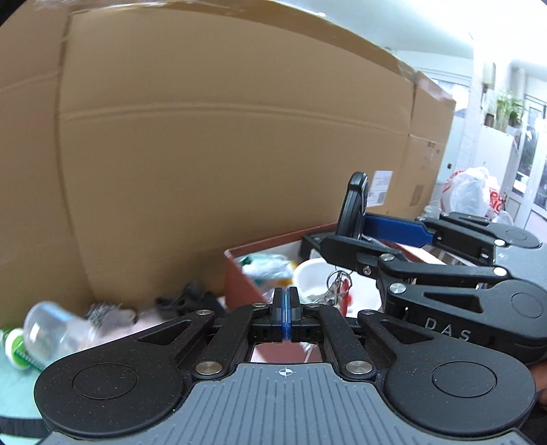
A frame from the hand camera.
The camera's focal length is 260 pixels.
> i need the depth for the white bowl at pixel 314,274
Somewhere near 343 millimetres.
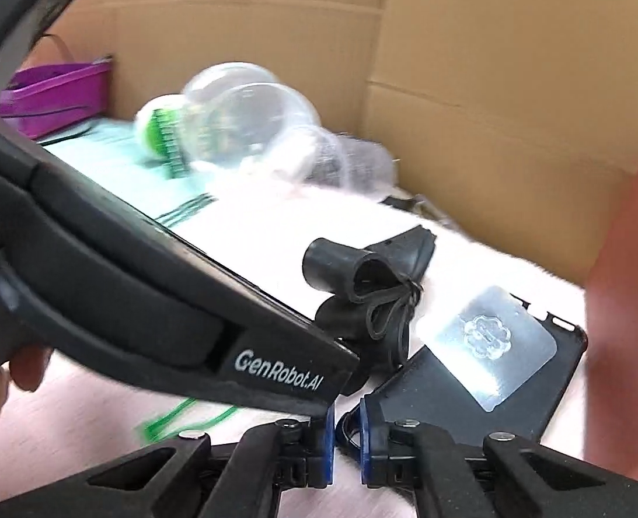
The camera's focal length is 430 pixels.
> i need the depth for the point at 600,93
Somewhere near 329 millimetres.
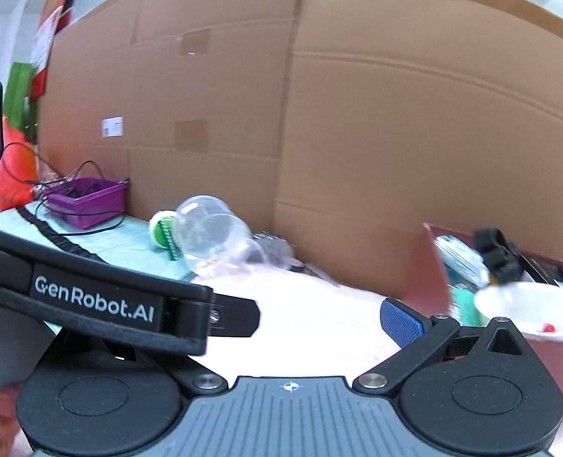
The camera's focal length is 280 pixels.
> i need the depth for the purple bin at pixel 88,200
Somewhere near 446 millimetres.
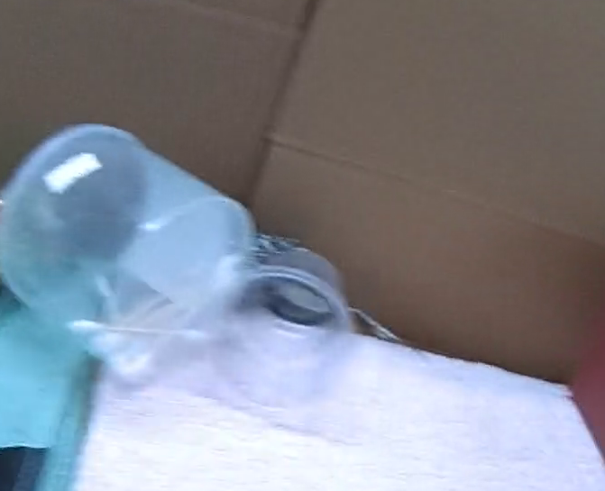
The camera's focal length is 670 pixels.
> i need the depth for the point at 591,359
Somewhere near 366 millimetres.
